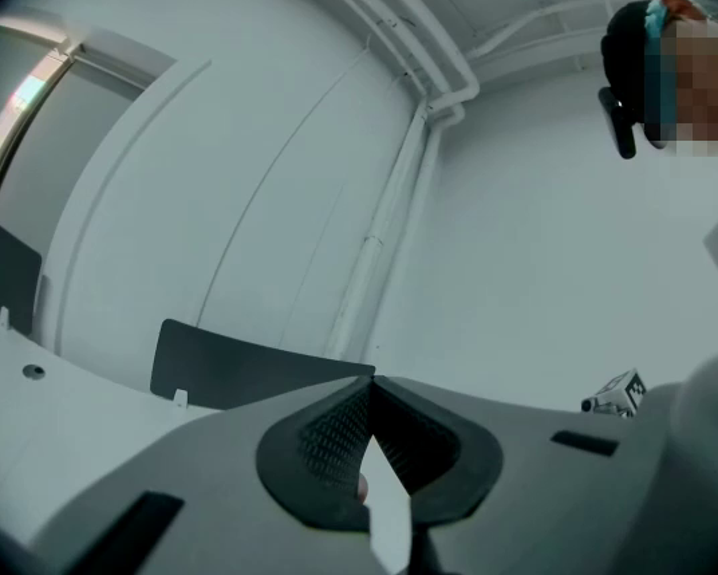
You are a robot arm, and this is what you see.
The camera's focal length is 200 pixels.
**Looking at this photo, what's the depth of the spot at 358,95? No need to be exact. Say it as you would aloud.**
Eight hundred forty-eight millimetres

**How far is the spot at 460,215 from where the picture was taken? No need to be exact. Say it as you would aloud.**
One thousand one hundred five millimetres

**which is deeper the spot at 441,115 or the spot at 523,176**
The spot at 441,115

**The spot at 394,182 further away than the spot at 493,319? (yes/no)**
Yes

